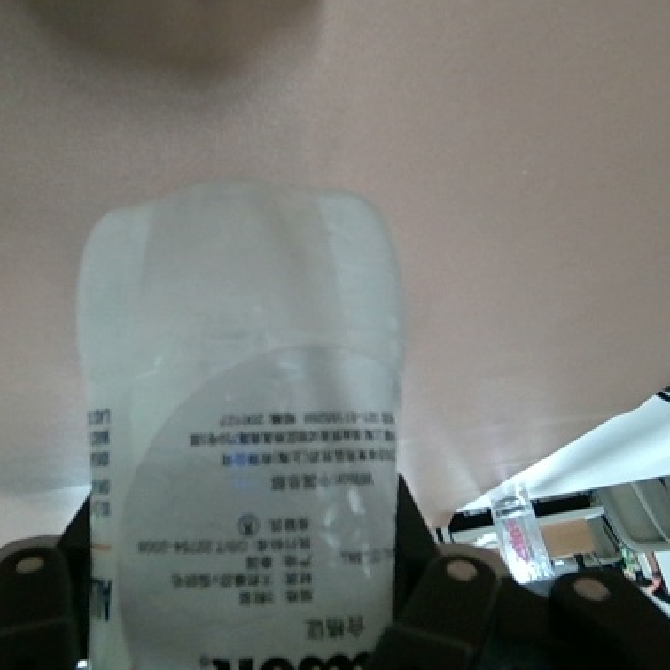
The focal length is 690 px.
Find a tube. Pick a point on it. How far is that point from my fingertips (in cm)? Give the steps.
Where the fingertips would meet: pixel (254, 528), depth ~ 16.4 cm
Tube: pixel (240, 403), depth ~ 11.0 cm
Ahead = object depth - fingertip depth = 11.0 - 16.4 = -5.4 cm
Right of the fingertips ~ 0.1 cm
Down from the fingertips ~ -4.1 cm
Distance = sqrt(ahead**2 + right**2 + down**2) = sqrt((-5.4)**2 + 0.1**2 + (-4.1)**2) = 6.8 cm
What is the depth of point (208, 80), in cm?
18.3
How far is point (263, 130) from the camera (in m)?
0.21
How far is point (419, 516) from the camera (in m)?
0.14
